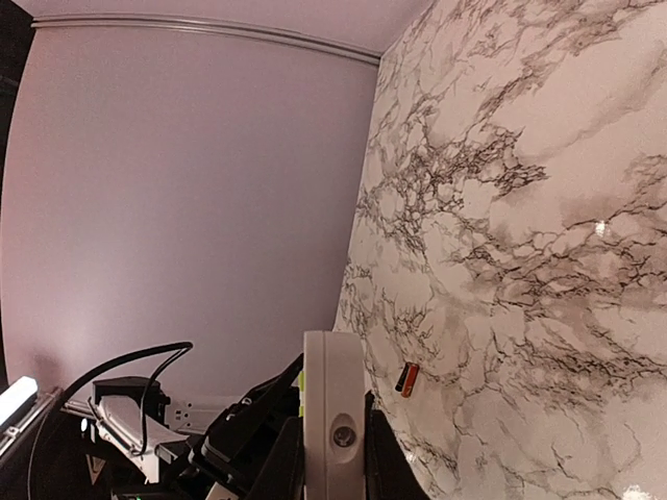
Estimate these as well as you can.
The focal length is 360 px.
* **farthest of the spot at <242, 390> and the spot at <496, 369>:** The spot at <242, 390>
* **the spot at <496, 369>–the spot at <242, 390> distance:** 73 cm
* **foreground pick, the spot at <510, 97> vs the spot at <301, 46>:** The spot at <510, 97>
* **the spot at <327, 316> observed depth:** 85 cm
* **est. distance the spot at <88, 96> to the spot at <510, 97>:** 89 cm
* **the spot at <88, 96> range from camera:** 69 cm
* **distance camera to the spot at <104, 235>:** 75 cm
